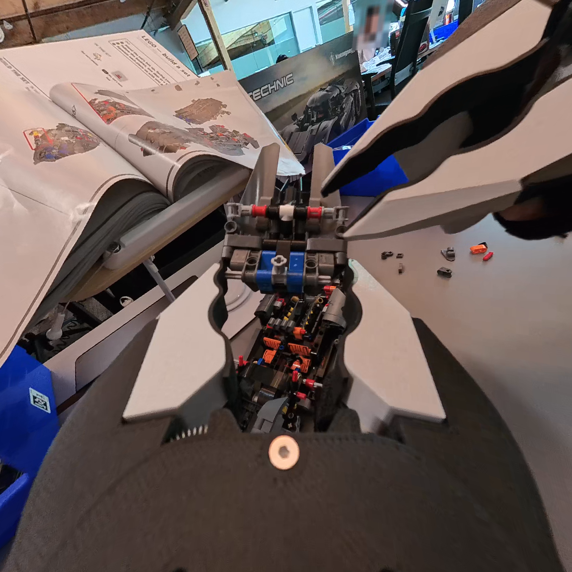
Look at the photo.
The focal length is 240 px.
depth separation the lego sub-assembly at pixel (284, 247) to the instruction book at pixel (108, 148) ... 97 mm
depth separation the spot at (295, 242) to the spot at (161, 237) ... 126 mm
depth separation the spot at (115, 478) to the spot at (410, 272) ... 273 mm
depth separation the spot at (1, 164) to the spot at (88, 13) ... 4256 mm
depth separation the spot at (557, 500) to the table at pixel (495, 325) ... 88 mm
